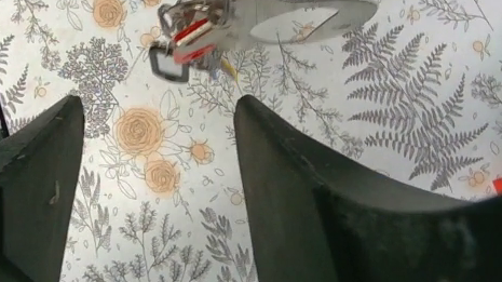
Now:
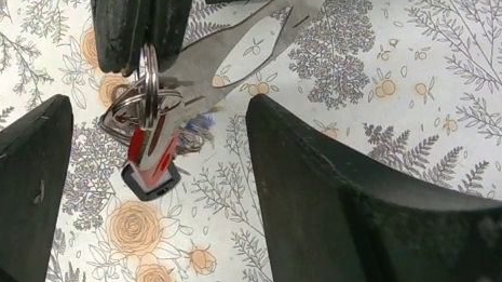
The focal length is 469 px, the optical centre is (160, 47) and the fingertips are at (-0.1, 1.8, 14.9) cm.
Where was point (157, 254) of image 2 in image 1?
[161, 152]
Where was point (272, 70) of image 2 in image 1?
out of view
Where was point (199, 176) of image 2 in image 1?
[193, 81]
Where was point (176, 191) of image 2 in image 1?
[173, 96]
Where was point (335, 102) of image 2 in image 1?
[311, 3]
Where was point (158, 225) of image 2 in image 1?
[159, 127]
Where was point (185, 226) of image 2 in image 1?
[183, 125]
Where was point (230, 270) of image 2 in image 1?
[226, 158]
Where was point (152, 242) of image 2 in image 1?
[156, 142]
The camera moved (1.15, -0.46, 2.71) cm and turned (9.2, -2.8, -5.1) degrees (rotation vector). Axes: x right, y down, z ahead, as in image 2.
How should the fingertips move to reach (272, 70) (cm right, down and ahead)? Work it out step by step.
In image 1: out of view, so can't triangulate
Depth ~ 37.4 cm
Right of the camera = (x - centre x) * depth / focal length = (272 - 160) * 37.4 / 469 = 8.9 cm
Down from the camera = (y - centre y) * depth / focal length = (70 - 47) * 37.4 / 469 = 1.8 cm
Offset = (right, down, depth) - fingertips = (8.9, 1.8, 37.4) - (-0.1, 1.8, 14.9) = (9.0, 0.0, 22.5) cm
If I closed now, would that point be between the fingertips? no
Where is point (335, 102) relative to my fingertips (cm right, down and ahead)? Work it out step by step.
In image 1: (311, 3)
Lens distortion: small
Corrected for the turn = (311, 3) rotated by (-9.2, 2.8, 5.1) degrees = (337, 93)
Disparity in y = 93 - 102 = -9 px, too small to triangulate
Depth ~ 36.3 cm
Right of the camera = (x - centre x) * depth / focal length = (335 - 160) * 36.3 / 469 = 13.5 cm
Down from the camera = (y - centre y) * depth / focal length = (102 - 47) * 36.3 / 469 = 4.3 cm
Offset = (right, down, depth) - fingertips = (13.5, 4.3, 36.3) - (-0.1, 1.8, 14.9) = (13.6, 2.5, 21.4) cm
If I closed now, would that point be between the fingertips? no
